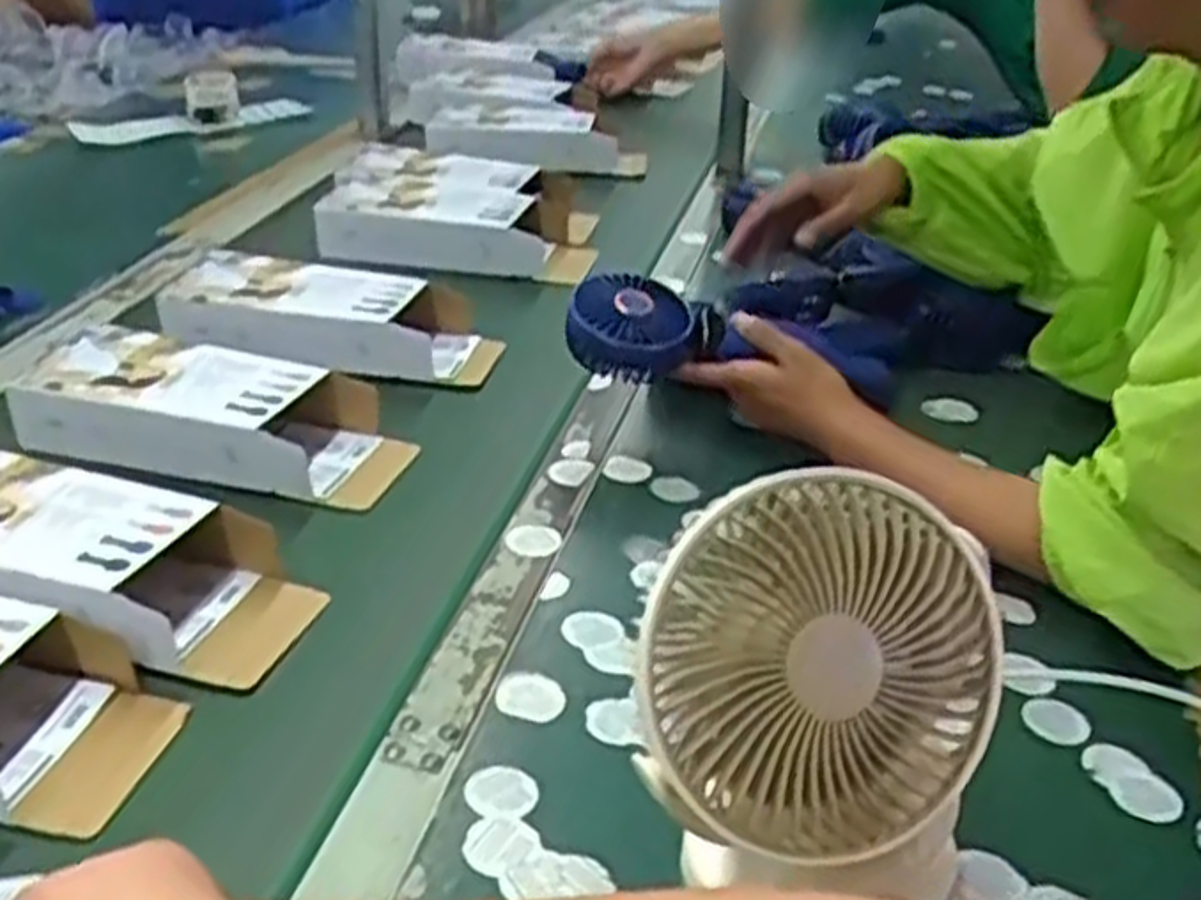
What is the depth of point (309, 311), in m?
0.92
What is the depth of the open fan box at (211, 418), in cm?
82.0
